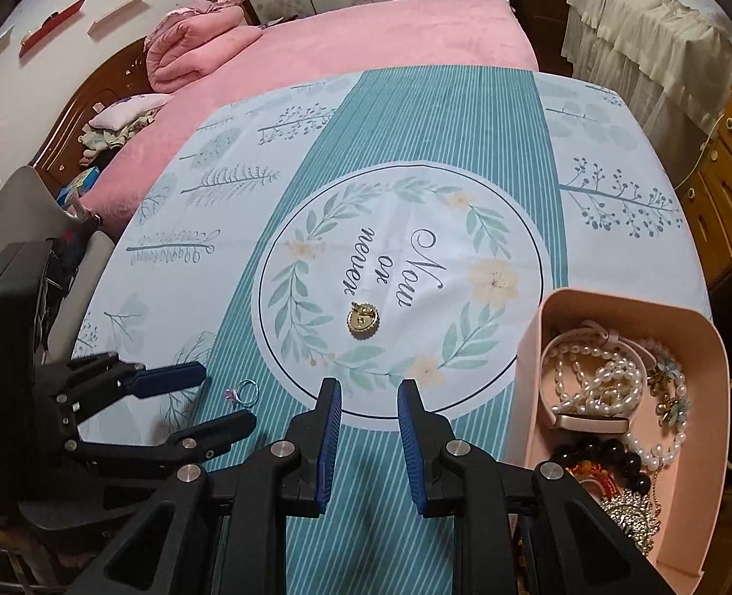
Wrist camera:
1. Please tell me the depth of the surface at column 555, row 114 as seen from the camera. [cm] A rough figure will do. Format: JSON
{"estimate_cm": 24}
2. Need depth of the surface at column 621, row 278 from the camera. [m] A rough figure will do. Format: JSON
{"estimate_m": 0.16}
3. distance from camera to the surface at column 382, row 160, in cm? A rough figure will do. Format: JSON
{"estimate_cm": 25}
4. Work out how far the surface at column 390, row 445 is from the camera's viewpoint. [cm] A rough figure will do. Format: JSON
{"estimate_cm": 15}
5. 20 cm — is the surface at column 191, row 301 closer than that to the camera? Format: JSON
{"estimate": false}
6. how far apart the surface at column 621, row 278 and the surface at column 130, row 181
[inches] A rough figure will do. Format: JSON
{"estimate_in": 48}
